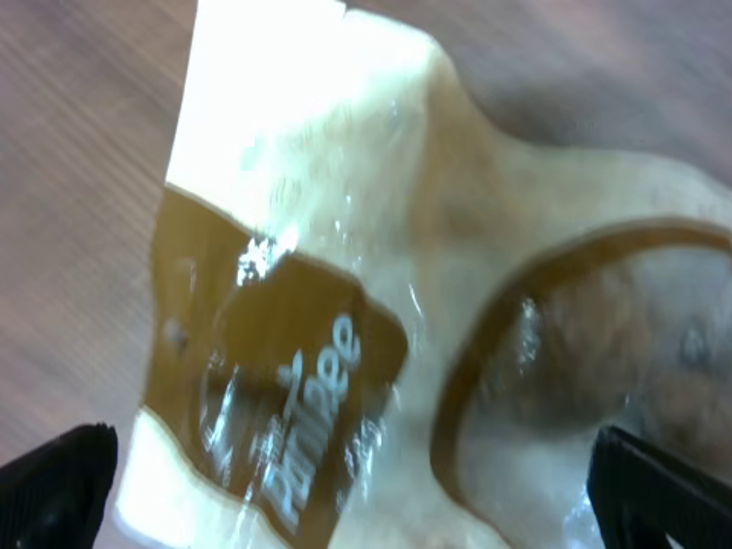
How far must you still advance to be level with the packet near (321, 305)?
3.4 centimetres.
